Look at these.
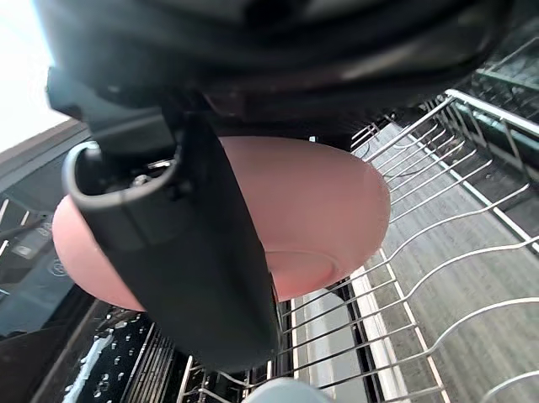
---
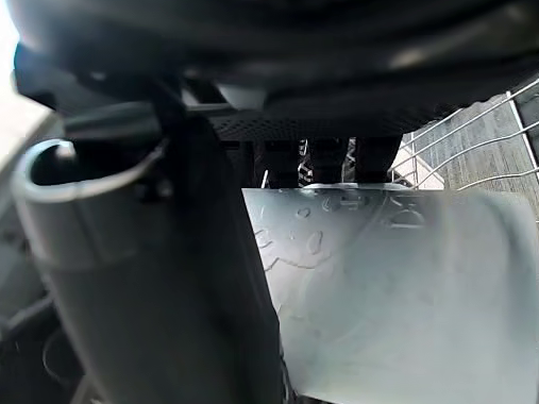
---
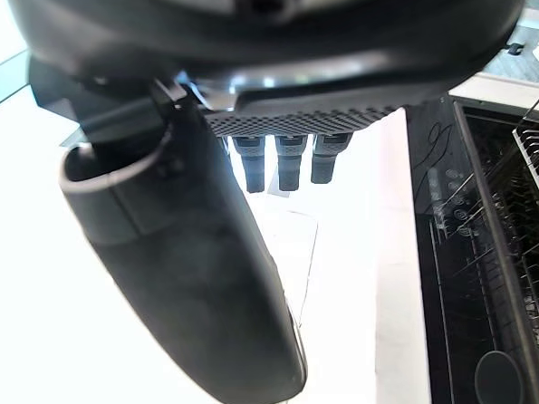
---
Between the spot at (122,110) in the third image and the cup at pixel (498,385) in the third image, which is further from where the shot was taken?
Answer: cup at pixel (498,385) in the third image
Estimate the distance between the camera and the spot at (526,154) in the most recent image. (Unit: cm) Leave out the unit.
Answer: 42.4
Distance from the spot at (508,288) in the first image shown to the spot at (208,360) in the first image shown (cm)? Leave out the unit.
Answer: 66.0
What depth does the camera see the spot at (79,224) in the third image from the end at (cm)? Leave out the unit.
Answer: 8.6
